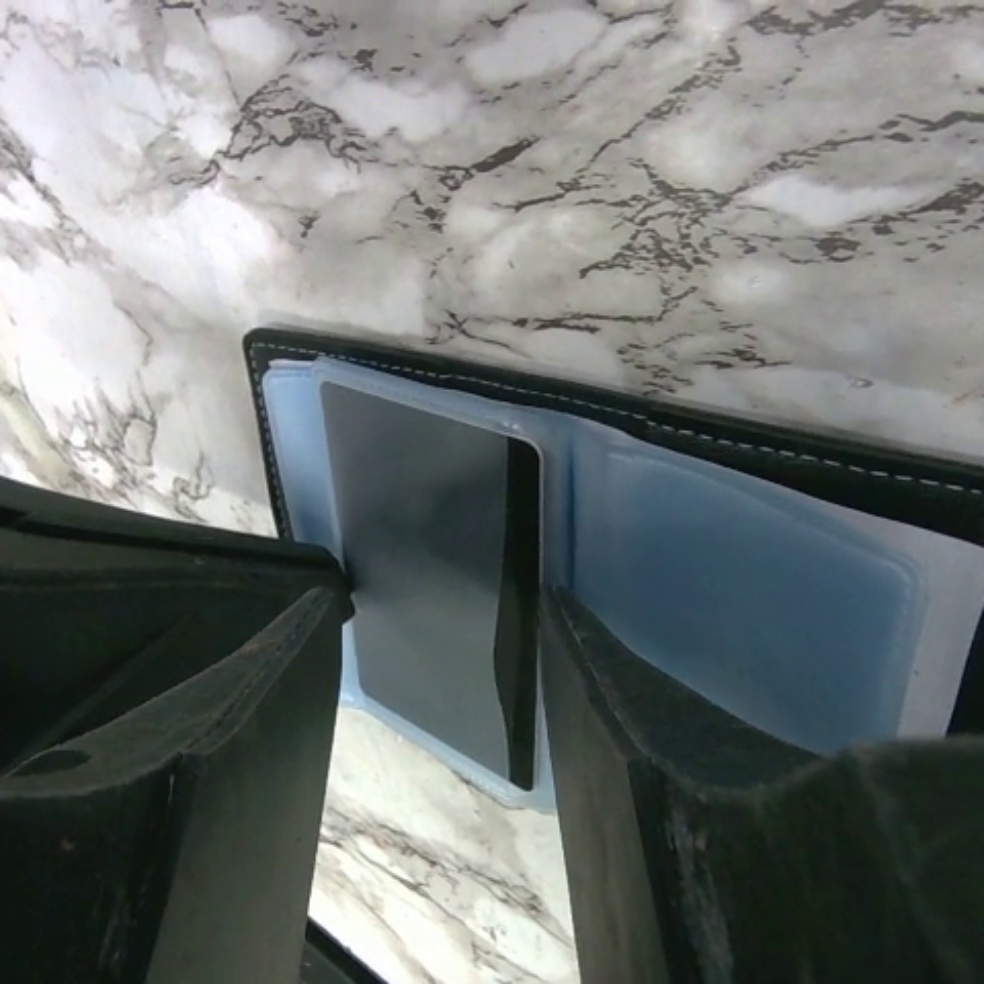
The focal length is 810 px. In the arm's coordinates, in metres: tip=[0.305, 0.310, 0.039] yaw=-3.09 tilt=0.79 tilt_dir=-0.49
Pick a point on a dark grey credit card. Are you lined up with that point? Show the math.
Dark grey credit card: at (421, 585)
Going straight down, the gripper lands at: (488, 569)
Offset right in the picture ≈ -0.019 m
Offset up in the picture ≈ -0.012 m
Picture right, in the arm's axes = (cos(yaw), sin(yaw)) = (cos(-3.09), sin(-3.09)) = (-0.999, -0.052)
Picture up, in the arm's axes = (-sin(yaw), cos(yaw)) = (0.052, -0.999)
Move = offset right · picture right + offset up · picture up = -0.019 · (-0.999, -0.052) + (-0.012) · (0.052, -0.999) = (0.018, 0.013) m
Goal = tip + move = (0.305, 0.310) + (0.018, 0.013) = (0.323, 0.323) m
Length of the move = √(0.018² + 0.013²) = 0.022 m
Lined up (within 0.02 m)? 0.022 ≥ 0.02, so no
